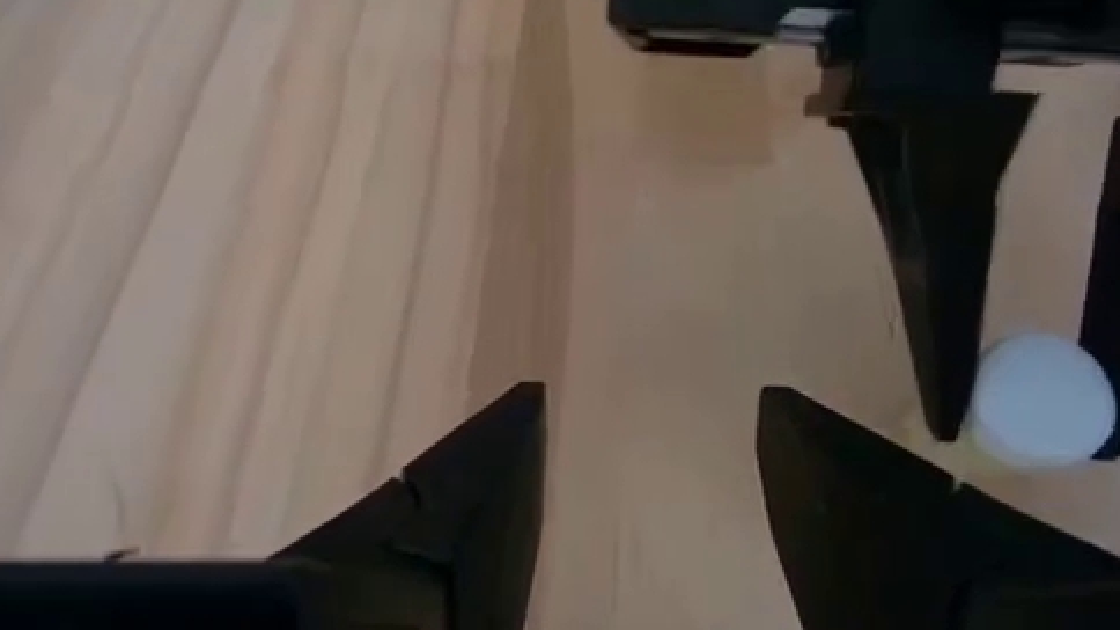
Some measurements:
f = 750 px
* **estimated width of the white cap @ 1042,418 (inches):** 1.1
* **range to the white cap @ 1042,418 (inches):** 5.7
